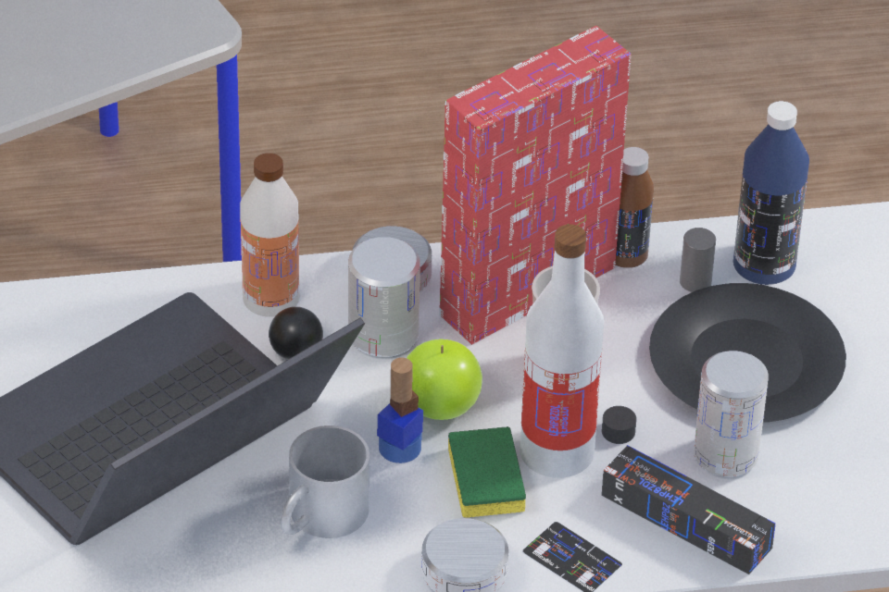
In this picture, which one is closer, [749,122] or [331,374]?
[331,374]

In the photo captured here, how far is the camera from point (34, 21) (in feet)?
15.196

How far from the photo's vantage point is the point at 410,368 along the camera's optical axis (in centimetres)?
345.7

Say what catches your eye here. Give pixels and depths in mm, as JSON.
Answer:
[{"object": "cube", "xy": [399, 426], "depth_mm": 3487}]

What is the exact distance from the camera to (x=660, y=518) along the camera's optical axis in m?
3.465

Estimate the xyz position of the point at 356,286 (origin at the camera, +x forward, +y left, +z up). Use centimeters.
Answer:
(357.7, 9.1, 1.0)

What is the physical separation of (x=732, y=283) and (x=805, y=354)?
0.120 meters

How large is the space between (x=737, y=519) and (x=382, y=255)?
464 millimetres

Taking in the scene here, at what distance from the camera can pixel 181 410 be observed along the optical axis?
3.558 metres

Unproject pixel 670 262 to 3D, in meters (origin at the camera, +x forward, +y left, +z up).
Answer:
(3.748, -0.243, 0.036)

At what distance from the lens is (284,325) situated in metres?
3.593

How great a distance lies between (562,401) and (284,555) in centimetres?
31.2

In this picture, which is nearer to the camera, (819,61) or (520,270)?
(520,270)

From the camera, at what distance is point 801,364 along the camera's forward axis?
3.635 m

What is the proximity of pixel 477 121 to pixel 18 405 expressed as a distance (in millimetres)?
557

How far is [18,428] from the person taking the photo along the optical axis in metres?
3.536

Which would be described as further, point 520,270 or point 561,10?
point 561,10

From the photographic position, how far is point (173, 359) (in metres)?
3.611
